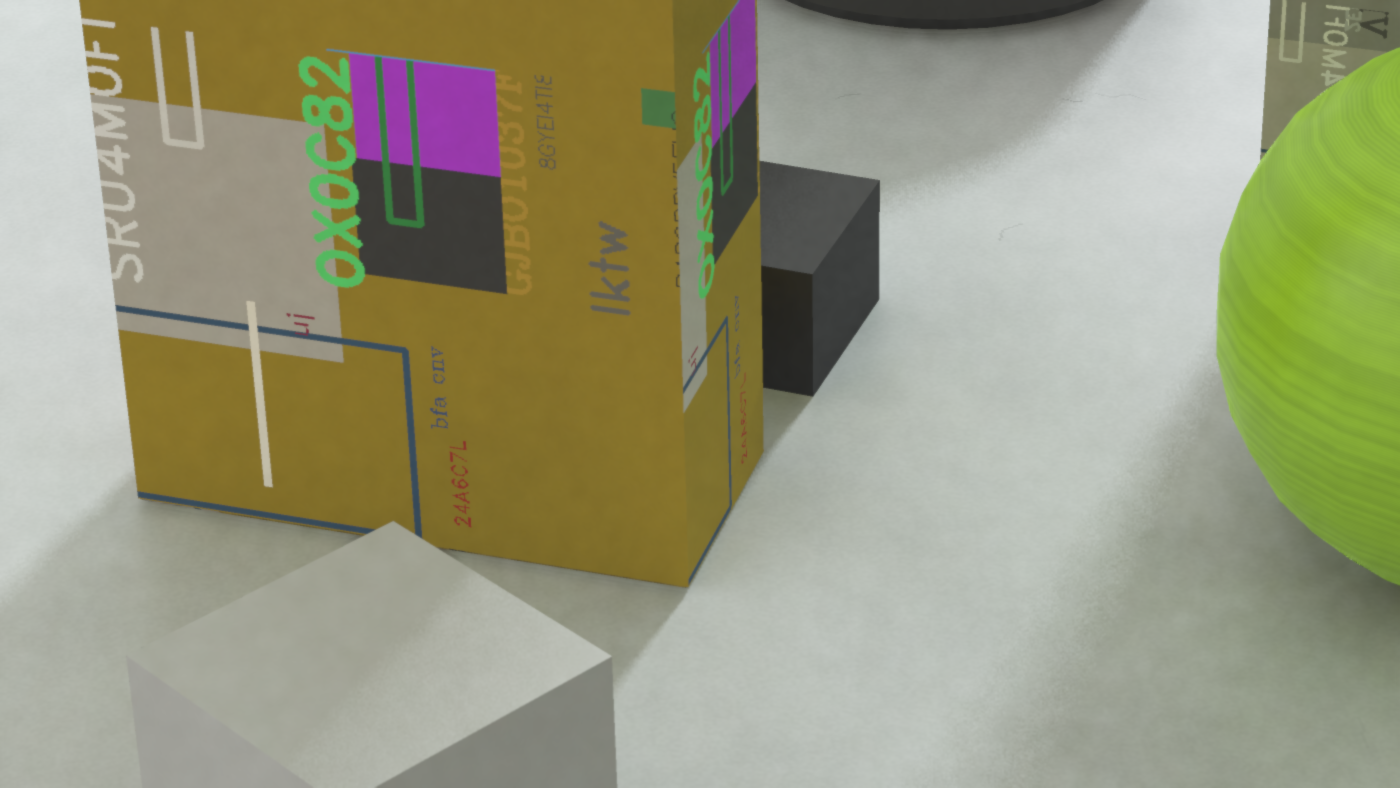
Is the gap between the camera and the point at 286,407 smaller than 30 in?
1. Yes 2. No
=> 1.
For this image, determine the depth of the point at 718,169.
1. 10.6 in 2. 20.9 in
=> 2.
Find the distance between the point at 1342,331 and the camera.
1. 19.8 in 2. 31.8 in
=> 1.
Calculate the distance from the point at 756,70 to the point at 809,43.
1. 30.9 in 2. 18.1 in 3. 6.2 in 4. 10.6 in
=> 3.
